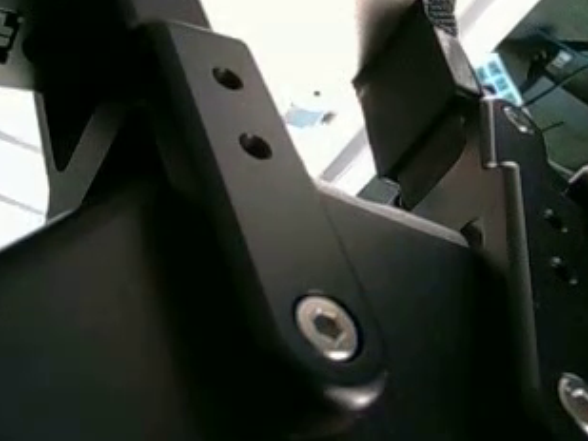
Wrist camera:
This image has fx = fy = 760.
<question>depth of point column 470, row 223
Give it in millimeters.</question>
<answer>112mm.</answer>
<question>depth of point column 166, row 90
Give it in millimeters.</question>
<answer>87mm.</answer>
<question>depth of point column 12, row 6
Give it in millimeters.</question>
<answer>102mm.</answer>
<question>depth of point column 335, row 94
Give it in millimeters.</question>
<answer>160mm.</answer>
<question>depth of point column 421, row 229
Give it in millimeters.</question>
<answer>103mm.</answer>
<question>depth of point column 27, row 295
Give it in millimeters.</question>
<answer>68mm.</answer>
